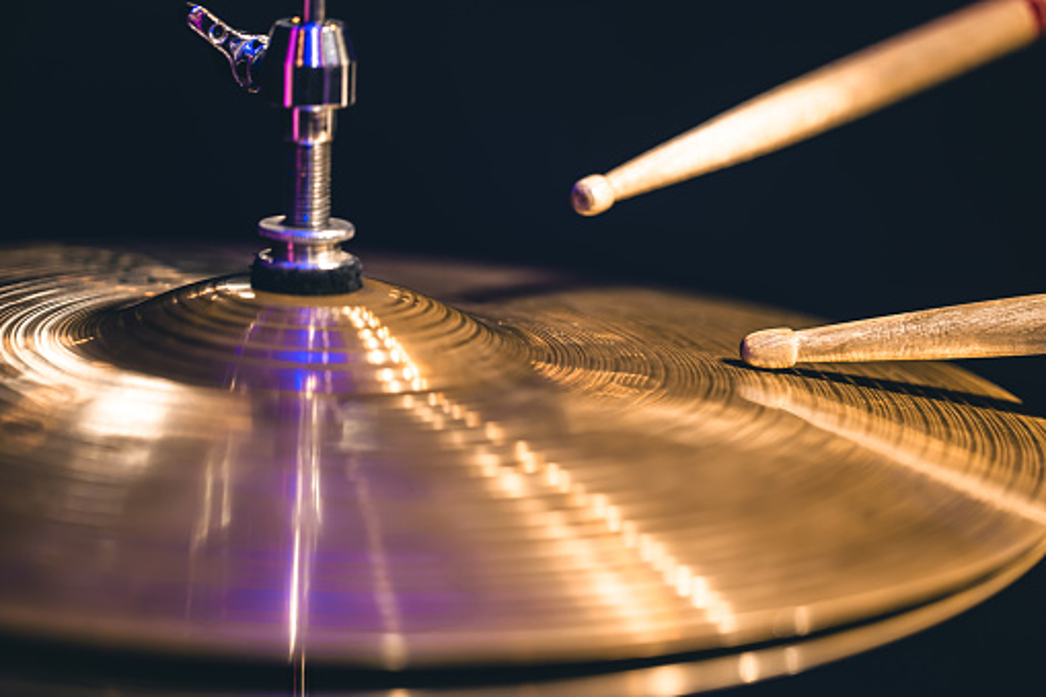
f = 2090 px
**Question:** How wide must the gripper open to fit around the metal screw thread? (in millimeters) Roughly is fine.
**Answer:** around 11 millimetres

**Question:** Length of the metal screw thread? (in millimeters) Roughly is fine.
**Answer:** around 24 millimetres

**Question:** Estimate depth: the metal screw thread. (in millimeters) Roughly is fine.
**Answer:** around 594 millimetres

